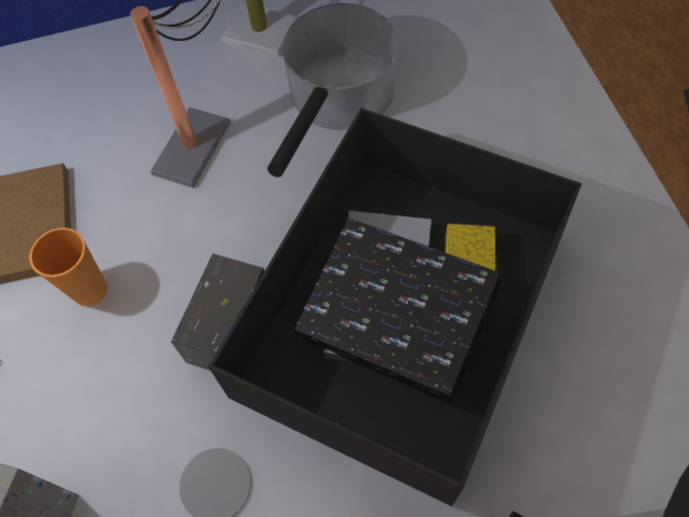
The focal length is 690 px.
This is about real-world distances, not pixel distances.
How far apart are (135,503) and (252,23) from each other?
75.1 cm

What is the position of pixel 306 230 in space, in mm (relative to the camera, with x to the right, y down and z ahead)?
(-50, -36, 894)

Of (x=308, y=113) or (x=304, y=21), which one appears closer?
(x=308, y=113)

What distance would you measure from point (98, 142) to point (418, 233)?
1.707ft

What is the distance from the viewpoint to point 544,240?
955mm

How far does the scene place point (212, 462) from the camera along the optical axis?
2.729 feet

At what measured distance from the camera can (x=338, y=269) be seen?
0.854 m

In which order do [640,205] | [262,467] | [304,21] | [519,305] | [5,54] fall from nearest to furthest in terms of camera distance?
[262,467]
[519,305]
[640,205]
[304,21]
[5,54]

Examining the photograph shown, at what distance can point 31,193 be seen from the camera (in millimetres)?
1005

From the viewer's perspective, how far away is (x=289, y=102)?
1.093m

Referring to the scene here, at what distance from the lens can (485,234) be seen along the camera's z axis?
3.032 feet

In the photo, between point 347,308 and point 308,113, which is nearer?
point 347,308

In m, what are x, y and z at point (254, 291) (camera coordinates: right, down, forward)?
(-0.105, 0.039, 0.807)

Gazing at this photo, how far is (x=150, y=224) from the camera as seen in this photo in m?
0.998

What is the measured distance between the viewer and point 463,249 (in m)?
0.915

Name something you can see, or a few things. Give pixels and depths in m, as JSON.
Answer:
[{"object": "cup", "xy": [61, 257], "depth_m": 0.907}, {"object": "box", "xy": [400, 308], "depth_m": 0.823}, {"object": "pot", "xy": [336, 61], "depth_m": 1.123}]

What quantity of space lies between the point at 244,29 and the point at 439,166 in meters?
0.438

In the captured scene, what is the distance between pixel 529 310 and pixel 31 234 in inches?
26.92
